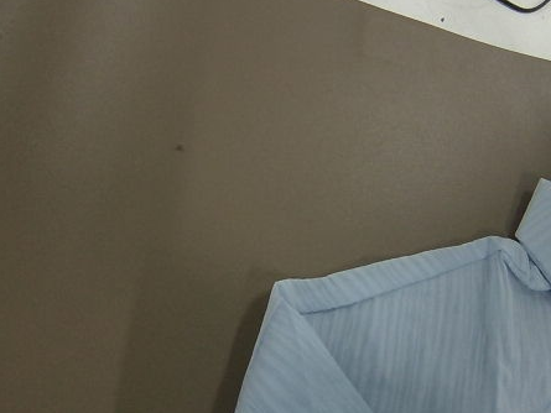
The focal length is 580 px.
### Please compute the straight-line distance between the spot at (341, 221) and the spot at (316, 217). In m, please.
Just about 0.013m.

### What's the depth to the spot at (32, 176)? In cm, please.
25.0cm from the camera.

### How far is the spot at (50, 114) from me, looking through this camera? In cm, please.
I'd estimate 25.9cm.

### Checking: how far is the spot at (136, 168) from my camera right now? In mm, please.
The spot at (136, 168) sits about 262mm away.

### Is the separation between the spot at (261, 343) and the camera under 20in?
Yes

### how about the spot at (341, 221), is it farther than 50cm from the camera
No

